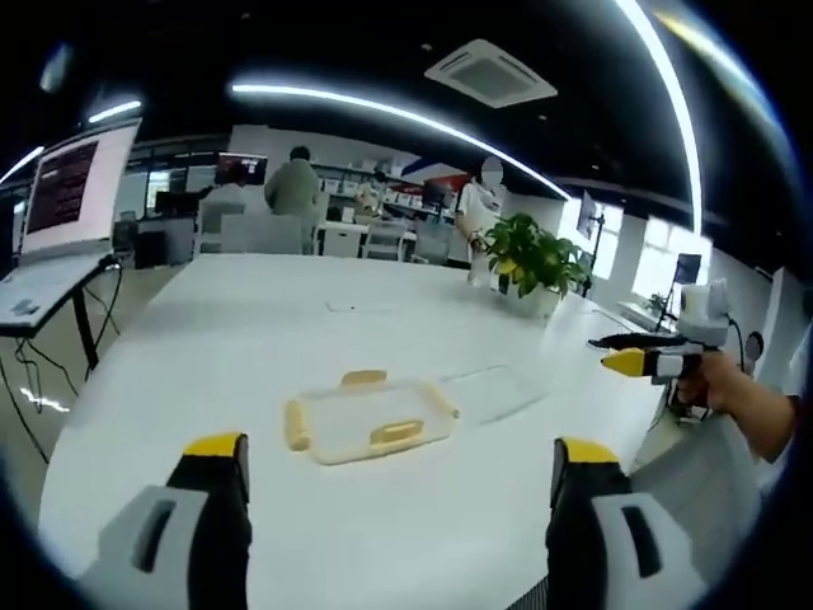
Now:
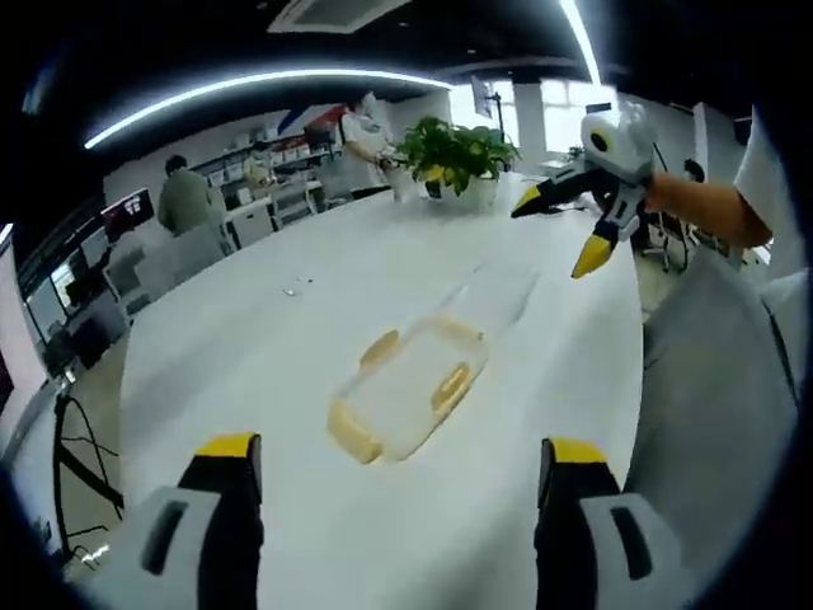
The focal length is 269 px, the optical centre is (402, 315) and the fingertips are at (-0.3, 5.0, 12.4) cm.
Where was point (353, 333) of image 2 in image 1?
[353, 360]
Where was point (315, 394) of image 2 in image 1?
[292, 384]
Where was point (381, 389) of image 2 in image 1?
[344, 408]
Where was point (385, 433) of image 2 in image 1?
[321, 439]
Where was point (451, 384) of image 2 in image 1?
[397, 430]
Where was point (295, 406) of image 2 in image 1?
[271, 383]
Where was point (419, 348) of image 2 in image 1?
[398, 396]
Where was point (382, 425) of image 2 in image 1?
[323, 432]
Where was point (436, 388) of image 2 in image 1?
[381, 425]
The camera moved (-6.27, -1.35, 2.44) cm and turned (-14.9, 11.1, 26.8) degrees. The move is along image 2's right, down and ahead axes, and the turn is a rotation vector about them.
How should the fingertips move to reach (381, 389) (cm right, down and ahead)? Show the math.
Match in image 1: (344, 408)
Lens distortion: small
Without the rotation = (344, 408) rotated by (14.9, -11.1, -26.8) degrees = (327, 367)
Parallax in x = 327 - 381 = -54 px
Pixels from centre = 327 - 402 = -75 px
Depth = (focal length × move right - pixels from centre × move ahead) / parallax = (269 × (-6.27) - (-75) × 2.44) / (-54) = (-1686.63 - (-183)) / (-54) = -1503.63 / (-54) = 27.8 cm
Right of the camera ≈ -2.2 cm
Down from the camera ≈ 7.9 cm
From the fingertips = (right, down, depth) - fingertips = (-2.2, 7.9, 27.8) - (-0.3, 5.0, 12.4) = (-1.9, 2.9, 15.4) cm
Would closing now pinch that exact spot? no
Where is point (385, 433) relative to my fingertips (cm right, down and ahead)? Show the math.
Match in image 1: (321, 439)
Lens distortion: significant, but it mostly cancels in the depth
Without the rotation = (321, 439) rotated by (14.9, -11.1, -26.8) degrees = (321, 401)
Parallax in x = 321 - 385 = -64 px
Pixels from centre = 321 - 402 = -81 px
Depth = (focal length × move right - pixels from centre × move ahead) / parallax = (269 × (-6.27) - (-81) × 2.44) / (-64) = (-1686.63 - (-197.64)) / (-64) = -1488.99 / (-64) = 23.3 cm
Right of the camera ≈ -1.6 cm
Down from the camera ≈ 11.1 cm
From the fingertips = (right, down, depth) - fingertips = (-1.6, 11.1, 23.3) - (-0.3, 5.0, 12.4) = (-1.3, 6.1, 10.9) cm
Would closing now pinch that exact spot? no
